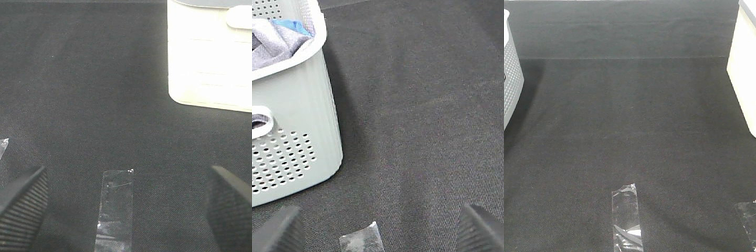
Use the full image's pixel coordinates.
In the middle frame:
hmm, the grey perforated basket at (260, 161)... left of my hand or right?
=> left
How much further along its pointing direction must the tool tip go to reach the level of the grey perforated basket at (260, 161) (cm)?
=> approx. 23.1 centimetres
